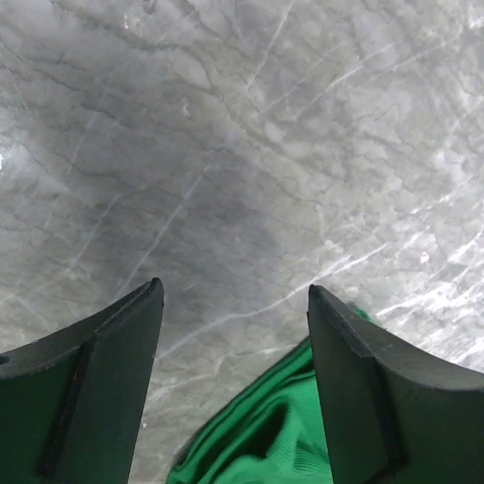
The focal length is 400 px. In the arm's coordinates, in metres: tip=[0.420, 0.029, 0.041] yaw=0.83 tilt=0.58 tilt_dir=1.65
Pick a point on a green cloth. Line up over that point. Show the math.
Green cloth: pixel (265, 439)
Where the gripper would land: (210, 258)
Error right in the image ≈ 0.024 m
Error up in the image ≈ -0.116 m
Image right, in the arm's axes = (cos(yaw), sin(yaw)) = (cos(0.83), sin(0.83)) = (0.675, 0.738)
Image up, in the arm's axes = (-sin(yaw), cos(yaw)) = (-0.738, 0.675)
Move = error right × image right + error up × image up = 0.024 × (0.675, 0.738) + (-0.116) × (-0.738, 0.675) = (0.102, -0.061) m
New position = tip + move = (0.420, 0.029) + (0.102, -0.061) = (0.522, -0.032) m
Length of the move = √(0.102² + (-0.061)²) = 0.119 m
Lined up before the move (within 0.02 m)? 0.119 ≥ 0.02, so no
